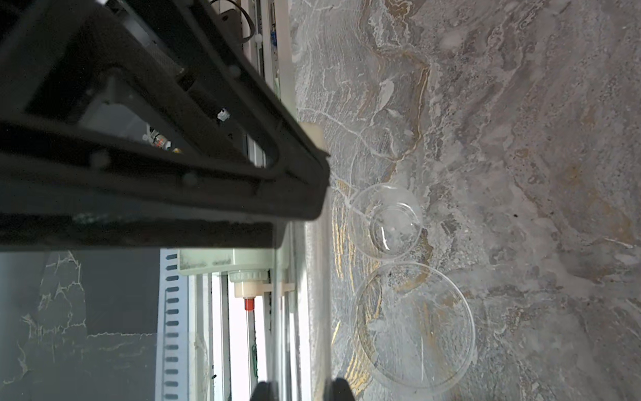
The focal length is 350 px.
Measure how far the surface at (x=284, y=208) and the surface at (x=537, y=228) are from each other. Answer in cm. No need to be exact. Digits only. 25
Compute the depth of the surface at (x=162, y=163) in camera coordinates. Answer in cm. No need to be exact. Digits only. 6
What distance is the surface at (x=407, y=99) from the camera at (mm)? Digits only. 311
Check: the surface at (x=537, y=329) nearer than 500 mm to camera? Yes.
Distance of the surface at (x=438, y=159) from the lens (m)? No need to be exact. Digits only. 0.29
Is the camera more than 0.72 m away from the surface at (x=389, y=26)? No.
